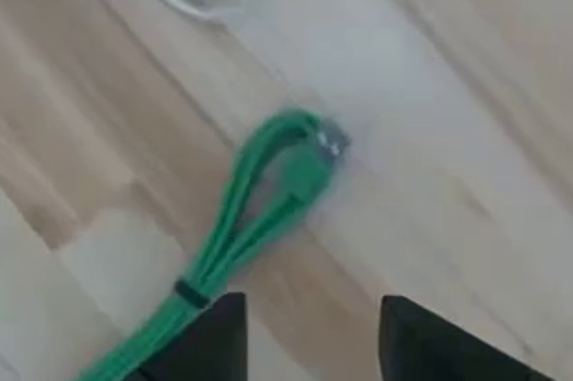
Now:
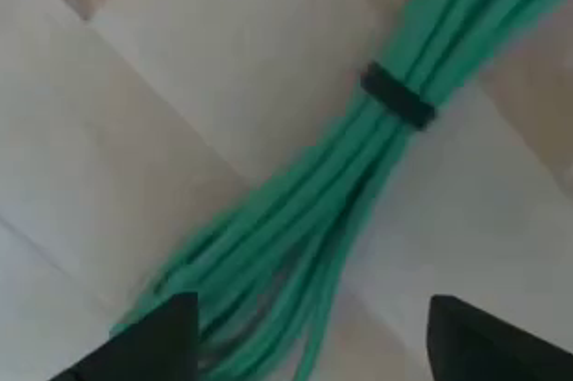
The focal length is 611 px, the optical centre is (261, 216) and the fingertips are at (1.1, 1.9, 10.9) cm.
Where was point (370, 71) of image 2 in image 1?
[178, 281]
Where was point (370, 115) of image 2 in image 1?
[175, 301]
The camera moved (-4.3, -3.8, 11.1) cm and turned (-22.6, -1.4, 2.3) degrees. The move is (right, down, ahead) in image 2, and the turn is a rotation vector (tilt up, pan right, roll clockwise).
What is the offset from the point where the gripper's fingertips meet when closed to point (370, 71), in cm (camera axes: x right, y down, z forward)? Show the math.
In image 1: (178, 281)
Lens distortion: small
With the camera's turn undone = (178, 281) rotated by (22.6, 1.4, -2.3) degrees = (188, 38)
Shift in x = 188 − 370 = -182 px
Pixels from centre = 188 − 261 = -73 px
Depth = (focal length × move right − pixels from centre × move ahead) ÷ shift = (611 × (-4.3) − (-73) × 11.1) ÷ (-182) = (-2627.3 − (-810.3)) ÷ (-182) = -1817 ÷ (-182) = 10.0 cm
Right of the camera = (x − centre x) × depth ÷ focal length = (370 − 261) × 10.0 ÷ 611 = 1.8 cm
Down from the camera = (y − centre y) × depth ÷ focal length = (71 − 216) × 10.0 ÷ 611 = -2.4 cm
Offset = (right, down, depth) − fingertips = (1.8, -2.4, 10.0) − (1.1, 1.9, 10.9) = (0.7, -4.3, -0.9) cm
Is that point where the fingertips would close? no
